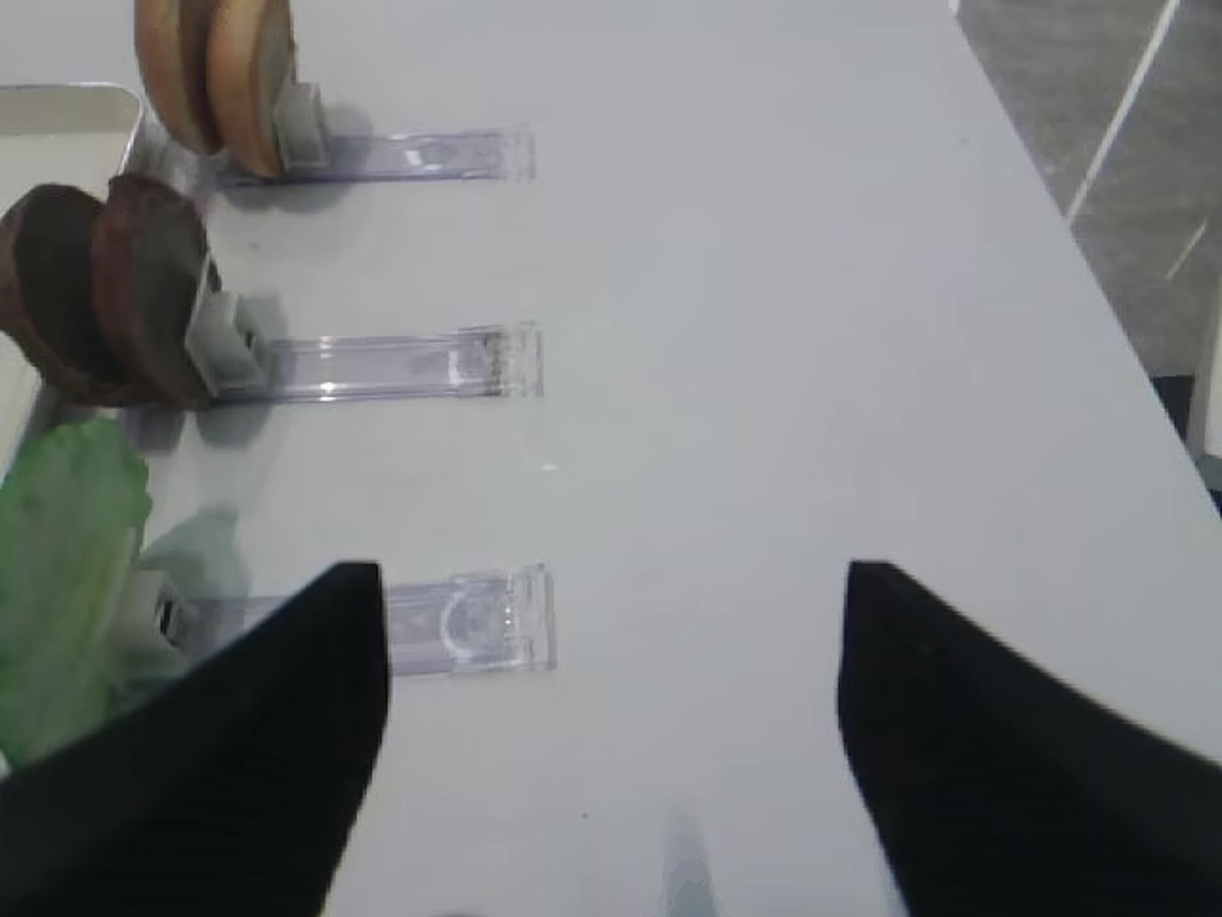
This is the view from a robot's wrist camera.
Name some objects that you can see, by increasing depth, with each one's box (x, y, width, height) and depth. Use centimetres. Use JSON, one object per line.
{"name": "green lettuce leaf", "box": [0, 420, 151, 346], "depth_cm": 28.1}
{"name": "dark brown patty", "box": [0, 185, 145, 222], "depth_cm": 34.4}
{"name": "dark brown patty", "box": [92, 176, 118, 233], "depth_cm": 34.4}
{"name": "clear plastic rail", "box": [191, 565, 367, 111], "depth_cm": 34.4}
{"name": "light brown bun", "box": [136, 0, 85, 155], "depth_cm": 41.0}
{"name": "light brown bun", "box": [208, 0, 86, 178], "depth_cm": 42.0}
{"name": "clear plastic rail", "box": [218, 323, 324, 80], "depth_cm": 42.0}
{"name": "white tray", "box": [0, 84, 143, 388], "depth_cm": 50.8}
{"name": "clear plastic rail", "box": [218, 128, 317, 59], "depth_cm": 50.9}

